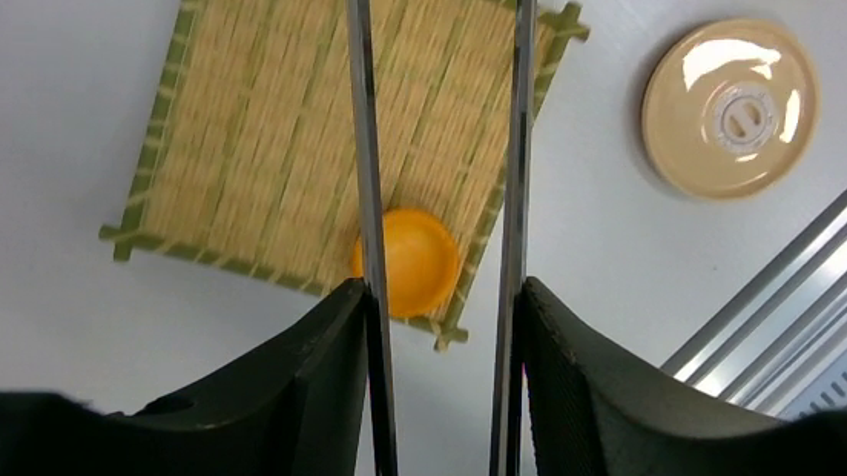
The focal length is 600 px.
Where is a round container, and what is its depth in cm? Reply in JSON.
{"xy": [421, 246], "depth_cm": 35.5}
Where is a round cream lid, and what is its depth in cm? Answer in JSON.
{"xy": [731, 99], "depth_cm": 38.0}
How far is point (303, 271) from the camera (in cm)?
37.4
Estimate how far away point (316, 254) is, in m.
0.373
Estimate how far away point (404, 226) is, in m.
0.351
